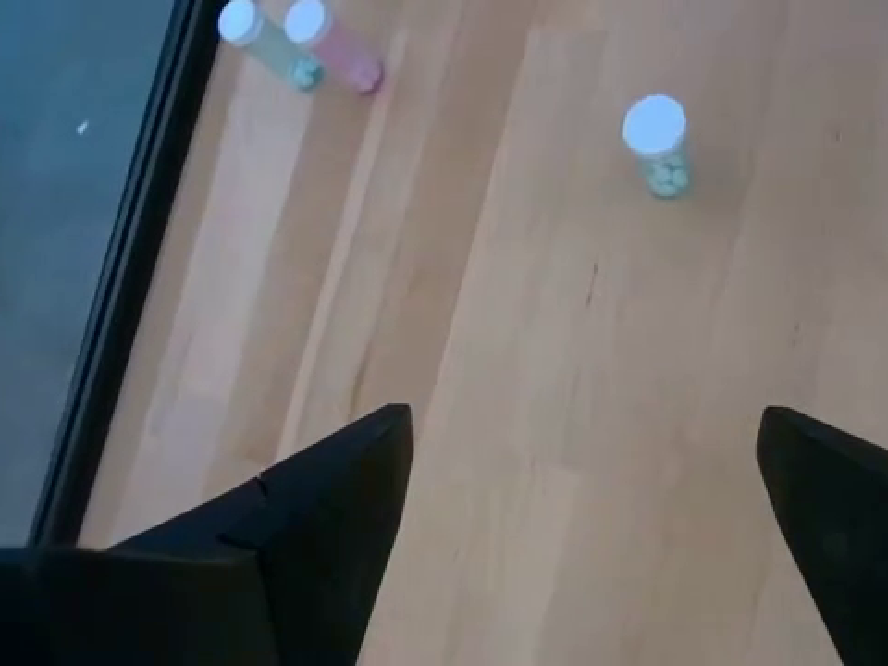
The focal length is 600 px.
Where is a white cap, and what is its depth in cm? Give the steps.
Location: (657, 121)
Opposite edges: (622, 125), (685, 125)
Size in pixels = 685 - 622 = 63 px
Actual size ≈ 2.6 cm
Depth = focal length · actual size / size in pixels = 600 · 2.6 / 63 = 24.8 cm
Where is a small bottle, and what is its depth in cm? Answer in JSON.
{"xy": [250, 30], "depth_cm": 34.1}
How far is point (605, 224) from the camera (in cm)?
32.0
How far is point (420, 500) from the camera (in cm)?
33.5
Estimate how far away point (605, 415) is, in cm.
30.7
